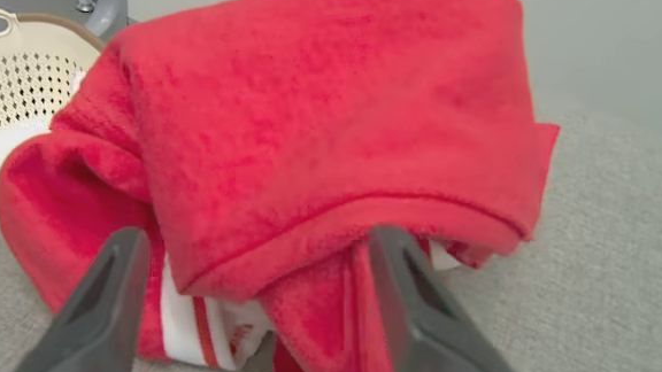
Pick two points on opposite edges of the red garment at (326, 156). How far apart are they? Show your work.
Physical size ≈ 13.1 cm
Endpoints: (106, 51), (516, 246)
Size in the image = √((516 − 106)² + (246 − 51)²) = 454 px
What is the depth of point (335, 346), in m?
0.112
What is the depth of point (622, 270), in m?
0.210
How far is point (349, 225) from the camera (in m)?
0.114
